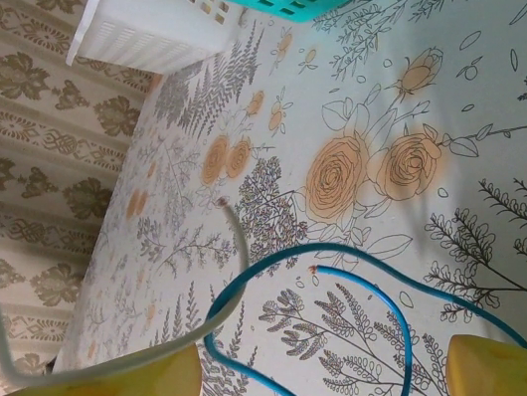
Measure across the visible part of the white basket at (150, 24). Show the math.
True span ≈ 11.4 cm
Edge pixels: (83, 16), (237, 31)
Apparent span = sqrt((237 - 83)^2 + (31 - 16)^2) = 155 px
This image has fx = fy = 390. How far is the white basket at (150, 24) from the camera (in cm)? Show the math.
Depth = focal length * true span / apparent span = 390 * 11.4 / 155 = 28.7 cm
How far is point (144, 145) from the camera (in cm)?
49.7
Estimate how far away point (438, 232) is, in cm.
12.4
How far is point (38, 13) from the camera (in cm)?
56.0
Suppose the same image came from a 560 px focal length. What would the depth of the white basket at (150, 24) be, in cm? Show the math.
Depth = focal length * true span / apparent span = 560 * 11.4 / 155 = 41.2 cm
